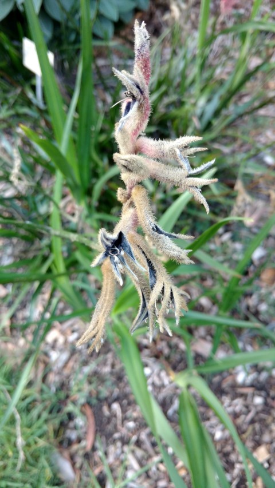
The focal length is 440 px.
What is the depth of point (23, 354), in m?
0.691
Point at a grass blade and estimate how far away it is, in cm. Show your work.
Pixel: (217, 411)
Endpoints: (185, 373), (251, 487)
Apparent size = sqrt((251 - 185)^2 + (487 - 373)^2) = 132 px
True size ≈ 14.7 cm
Depth = focal length * true size / apparent size = 440 * 14.7 / 132 = 49.0 cm
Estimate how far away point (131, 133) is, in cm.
32.9
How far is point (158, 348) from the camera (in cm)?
68.9
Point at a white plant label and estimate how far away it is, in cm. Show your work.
Pixel: (35, 66)
Endpoints: (27, 37), (43, 107)
Apparent size = sqrt((43 - 27)^2 + (107 - 37)^2) = 72 px
True size ≈ 9.7 cm
Depth = focal length * true size / apparent size = 440 * 9.7 / 72 = 59.3 cm
